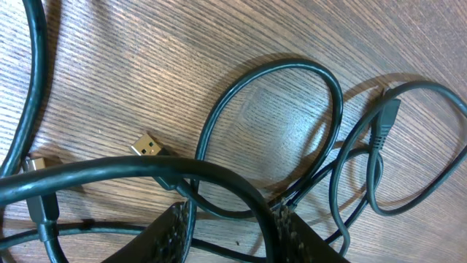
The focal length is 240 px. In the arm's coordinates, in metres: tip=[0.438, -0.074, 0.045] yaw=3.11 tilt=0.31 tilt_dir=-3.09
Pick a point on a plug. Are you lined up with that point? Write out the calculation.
Plug: pixel (144, 147)
Spot straight below the gripper: (205, 153)
Offset right in the picture ≈ -0.033 m
Offset up in the picture ≈ 0.008 m
Picture right, in the arm's axes = (cos(yaw), sin(yaw)) = (cos(3.11), sin(3.11)) = (-1.000, 0.032)
Picture up, in the arm's axes = (-sin(yaw), cos(yaw)) = (-0.032, -1.000)
Move = offset right * picture right + offset up * picture up = -0.033 * (-1.000, 0.032) + 0.008 * (-0.032, -1.000) = (0.033, -0.009) m
New position = tip + move = (0.438, -0.074) + (0.033, -0.009) = (0.471, -0.083) m
Distance to move = sqrt(0.033^2 + (-0.009)^2) = 0.034 m
Lined up (within 0.02 m)? 0.034 >= 0.02, so no
